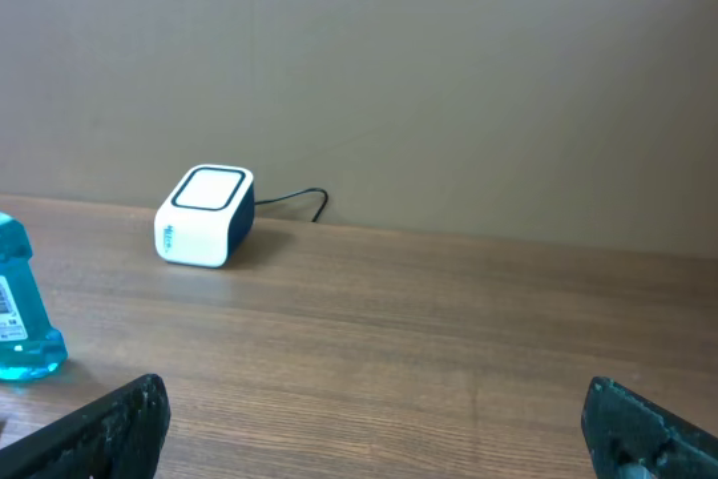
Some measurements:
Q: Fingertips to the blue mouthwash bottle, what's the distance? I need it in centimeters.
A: 36 centimetres
